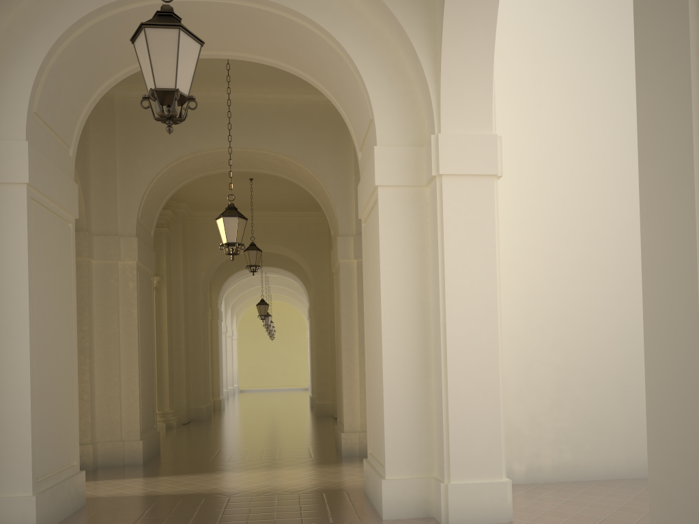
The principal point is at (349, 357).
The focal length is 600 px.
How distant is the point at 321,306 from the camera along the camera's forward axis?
1939cm

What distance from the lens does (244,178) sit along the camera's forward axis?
51.2 ft

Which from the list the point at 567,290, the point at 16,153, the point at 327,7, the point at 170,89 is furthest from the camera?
the point at 567,290

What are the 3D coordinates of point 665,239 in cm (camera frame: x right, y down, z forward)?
(132, -49, 250)

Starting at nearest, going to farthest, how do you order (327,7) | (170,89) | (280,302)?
1. (170,89)
2. (327,7)
3. (280,302)

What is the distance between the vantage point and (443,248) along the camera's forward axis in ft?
20.1

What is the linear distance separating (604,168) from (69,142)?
6.95 metres

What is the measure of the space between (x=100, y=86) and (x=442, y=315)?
5125mm

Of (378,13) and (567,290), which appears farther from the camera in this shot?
(567,290)

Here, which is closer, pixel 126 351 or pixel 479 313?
pixel 479 313

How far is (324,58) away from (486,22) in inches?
76.3

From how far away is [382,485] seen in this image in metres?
6.35

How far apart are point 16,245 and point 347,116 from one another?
13.7 feet

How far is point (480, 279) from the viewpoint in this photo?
20.1 ft

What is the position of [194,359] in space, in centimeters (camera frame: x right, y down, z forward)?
(-489, 8, 1892)

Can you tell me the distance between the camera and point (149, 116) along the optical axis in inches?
417

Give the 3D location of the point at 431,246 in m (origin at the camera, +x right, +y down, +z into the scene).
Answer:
(0.88, -1.19, 6.43)

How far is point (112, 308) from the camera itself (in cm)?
1038

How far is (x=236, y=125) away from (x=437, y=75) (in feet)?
18.4

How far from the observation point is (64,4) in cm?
612

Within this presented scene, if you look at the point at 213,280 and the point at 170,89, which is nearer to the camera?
the point at 170,89

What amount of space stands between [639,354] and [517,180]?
291cm

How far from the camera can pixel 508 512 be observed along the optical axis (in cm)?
610
